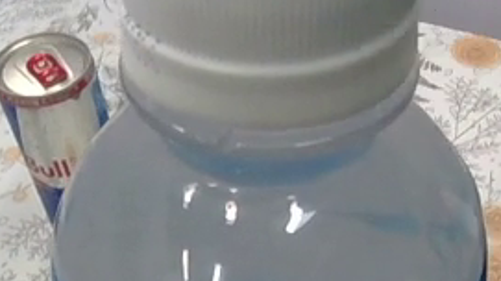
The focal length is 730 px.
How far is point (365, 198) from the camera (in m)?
0.079
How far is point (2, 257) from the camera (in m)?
0.461
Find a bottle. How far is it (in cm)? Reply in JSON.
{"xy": [268, 261], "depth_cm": 7.7}
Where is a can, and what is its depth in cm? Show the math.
Position in the image: (47, 76)
Opposite edges: (17, 138), (104, 102)
Apparent size = sqrt((104 - 17)**2 + (138 - 102)**2) = 94 px
True size ~ 4.9 cm
Depth = focal length * true size / apparent size = 730 * 4.9 / 94 = 38.1 cm
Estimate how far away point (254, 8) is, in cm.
6.1
